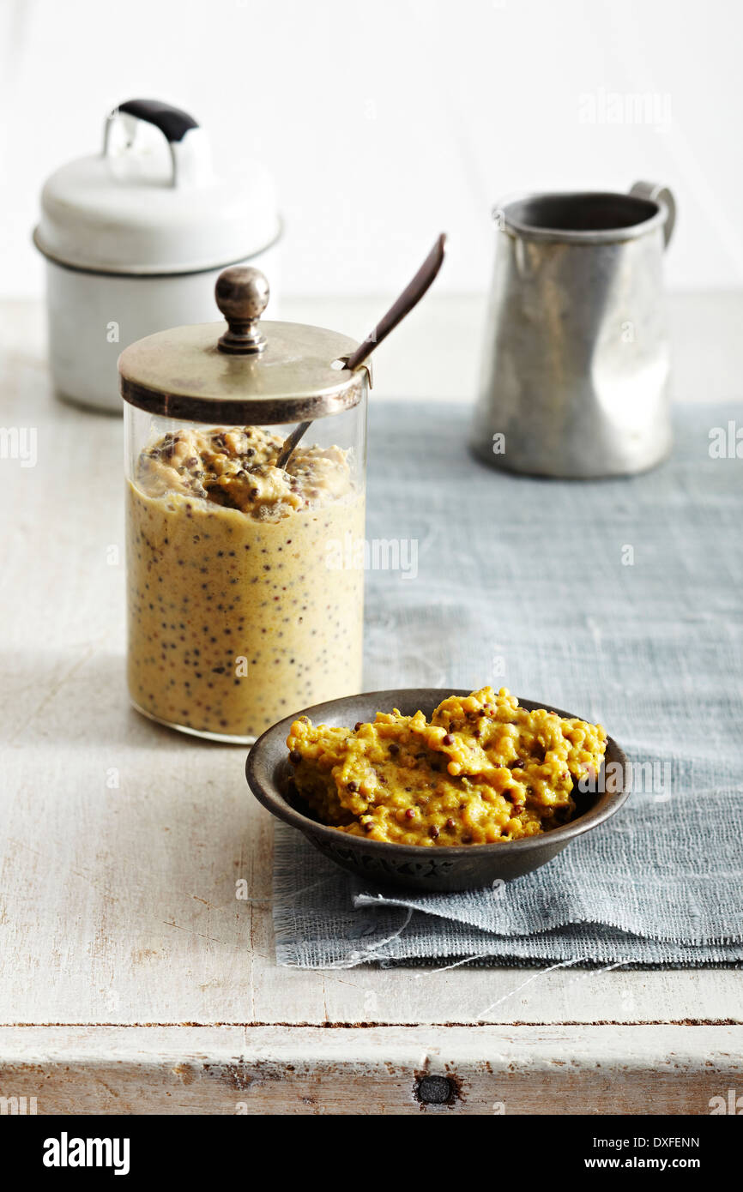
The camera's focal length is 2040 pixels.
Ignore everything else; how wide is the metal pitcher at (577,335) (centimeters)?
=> The metal pitcher at (577,335): about 7.7 centimeters.
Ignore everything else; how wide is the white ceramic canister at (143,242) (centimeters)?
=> The white ceramic canister at (143,242): about 11.6 centimeters.
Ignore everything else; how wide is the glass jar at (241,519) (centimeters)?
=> The glass jar at (241,519): about 7.4 centimeters.
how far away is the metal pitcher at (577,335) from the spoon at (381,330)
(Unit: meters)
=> roughly 0.242 meters
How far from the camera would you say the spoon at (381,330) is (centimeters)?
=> I'd say 62.4 centimeters.
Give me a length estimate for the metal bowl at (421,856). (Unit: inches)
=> Roughly 3.9 inches at its longest.
